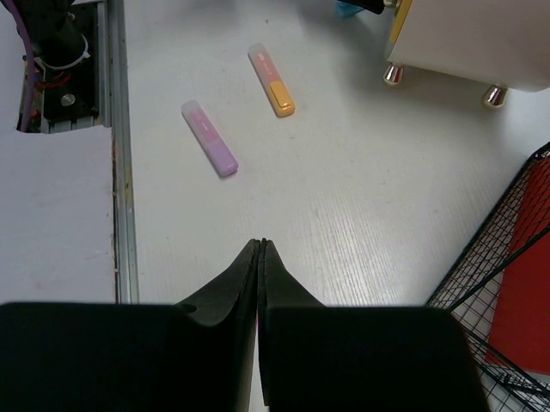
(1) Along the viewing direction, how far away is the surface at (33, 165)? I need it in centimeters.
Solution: 42.1 cm
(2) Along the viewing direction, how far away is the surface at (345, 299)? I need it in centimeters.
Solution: 35.2 cm
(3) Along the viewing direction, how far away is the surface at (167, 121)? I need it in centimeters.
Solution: 43.6 cm
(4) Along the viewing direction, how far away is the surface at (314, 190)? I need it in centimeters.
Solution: 39.5 cm
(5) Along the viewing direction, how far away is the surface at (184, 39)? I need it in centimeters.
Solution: 48.2 cm
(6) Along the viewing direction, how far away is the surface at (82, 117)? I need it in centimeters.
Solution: 44.1 cm
